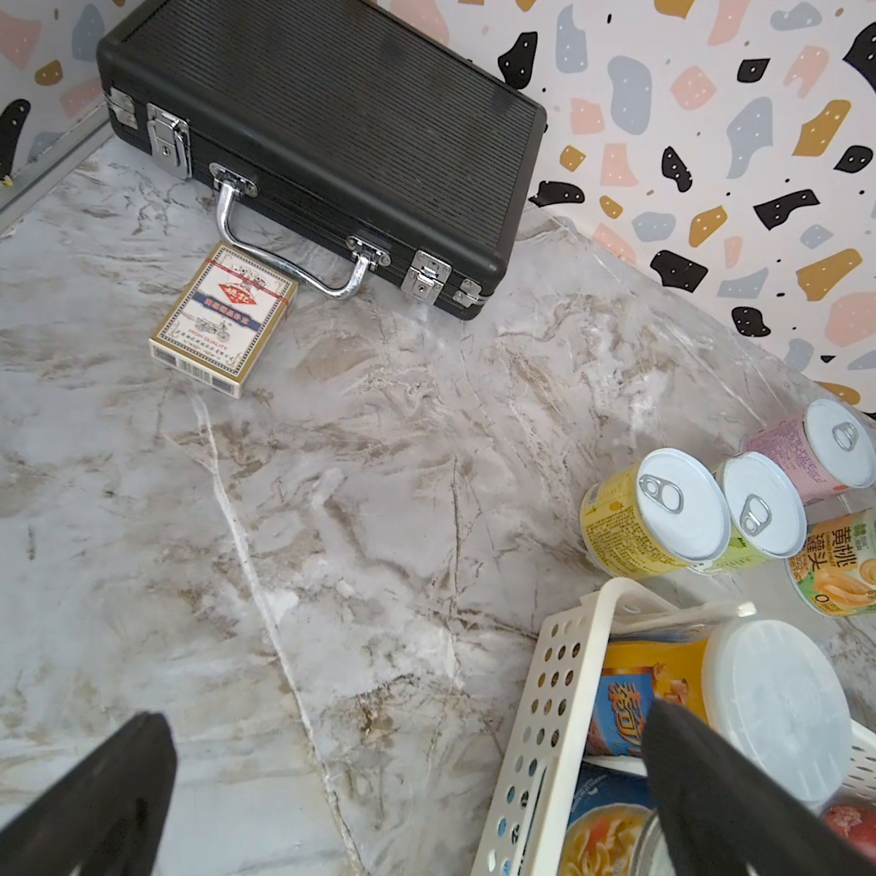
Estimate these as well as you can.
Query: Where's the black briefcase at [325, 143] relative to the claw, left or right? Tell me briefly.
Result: Left.
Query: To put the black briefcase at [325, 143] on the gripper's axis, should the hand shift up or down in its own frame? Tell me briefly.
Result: Shift up.
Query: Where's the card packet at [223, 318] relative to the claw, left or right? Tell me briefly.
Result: Left.
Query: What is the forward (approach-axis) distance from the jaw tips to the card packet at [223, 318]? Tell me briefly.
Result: Approximately 10.1 inches.
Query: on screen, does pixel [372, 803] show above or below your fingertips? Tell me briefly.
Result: In the image, pixel [372, 803] is below the fingertips.
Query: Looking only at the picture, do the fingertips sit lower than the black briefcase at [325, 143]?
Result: Yes.
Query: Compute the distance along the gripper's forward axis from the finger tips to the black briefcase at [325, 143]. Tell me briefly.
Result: Around 13.0 inches forward.
